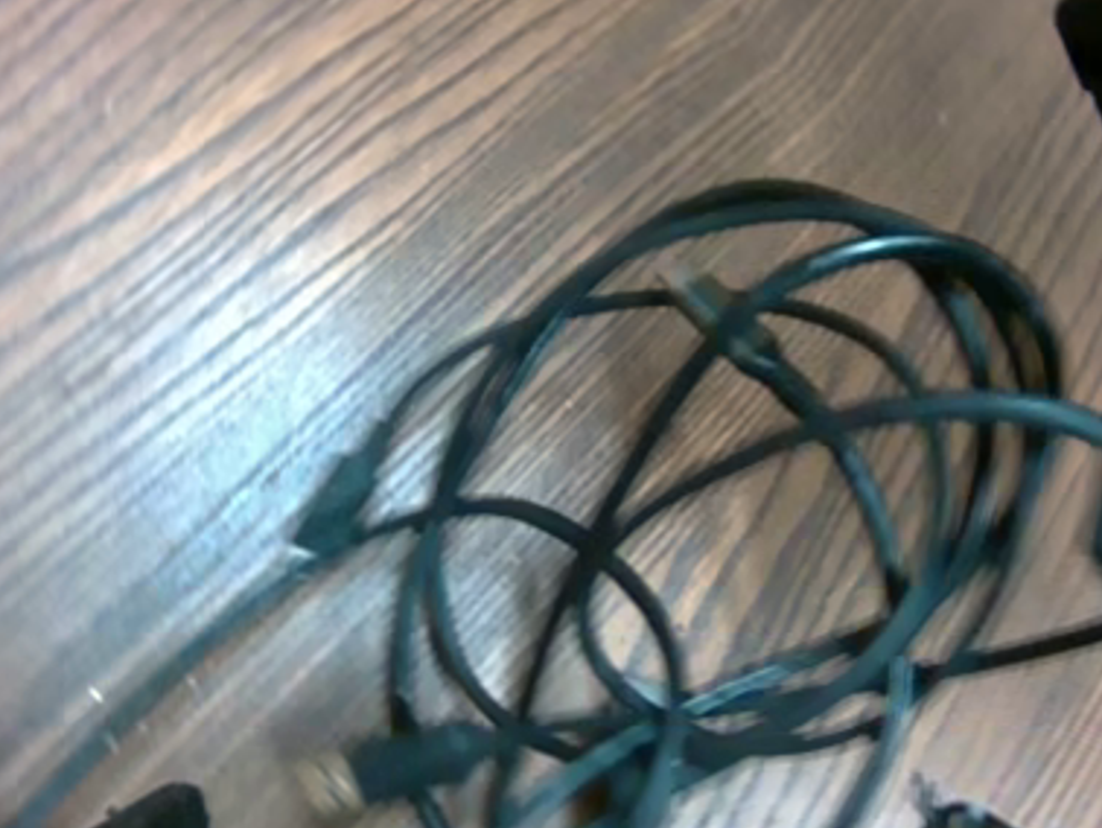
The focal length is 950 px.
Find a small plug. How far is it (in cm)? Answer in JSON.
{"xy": [397, 765], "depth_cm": 21.9}
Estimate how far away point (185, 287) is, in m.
0.224
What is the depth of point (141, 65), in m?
0.230
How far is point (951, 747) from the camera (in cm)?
25.9
